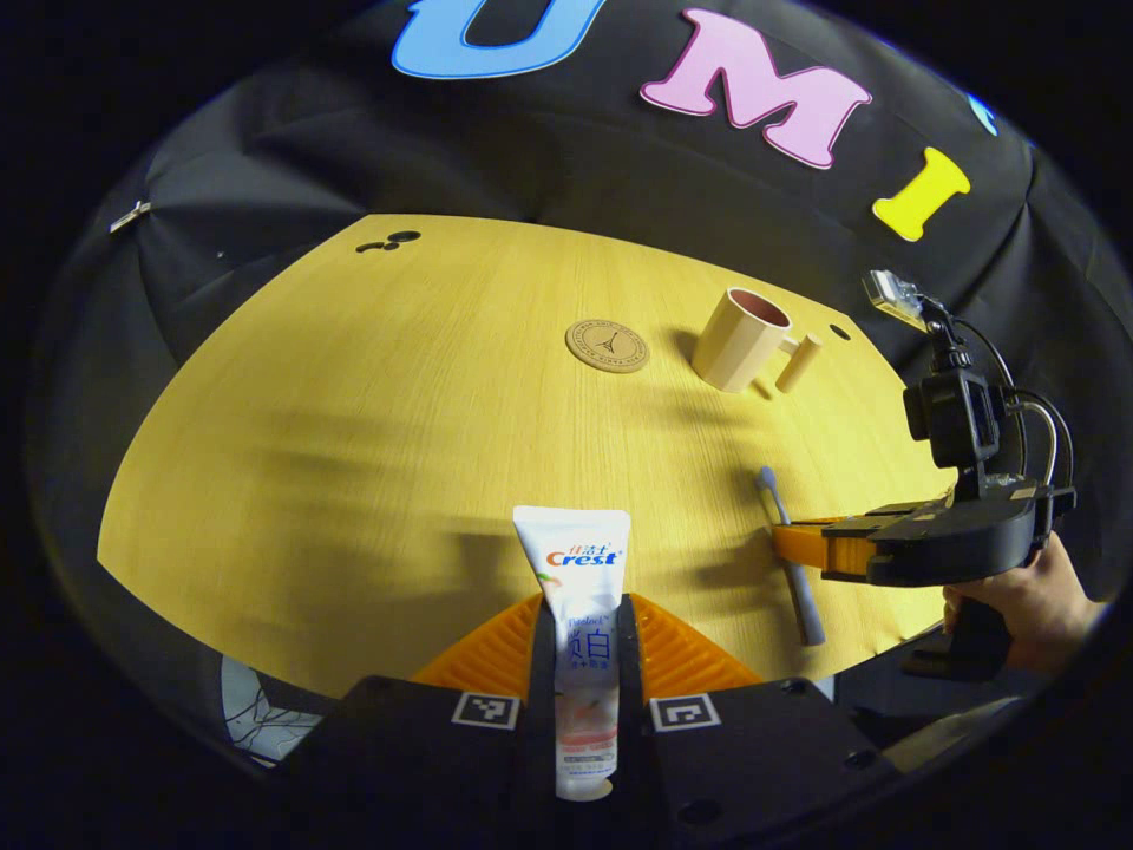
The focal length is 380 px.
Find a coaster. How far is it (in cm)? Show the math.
Position in the image: (606, 346)
Endpoints: (566, 337), (650, 355)
Size in the image = sqrt((650 - 566)^2 + (355 - 337)^2) = 86 px
Physical size: about 9.2 cm
Distance = focal length * physical size / size in the image = 380 * 9.2 / 86 = 40.7 cm
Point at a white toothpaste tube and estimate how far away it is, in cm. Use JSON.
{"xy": [580, 579], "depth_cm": 11.7}
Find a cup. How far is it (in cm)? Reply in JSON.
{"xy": [741, 340], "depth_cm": 34.3}
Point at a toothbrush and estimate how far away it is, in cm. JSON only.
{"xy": [805, 608], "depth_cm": 23.6}
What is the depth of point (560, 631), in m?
0.11
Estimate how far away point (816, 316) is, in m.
0.64
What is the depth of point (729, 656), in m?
0.09
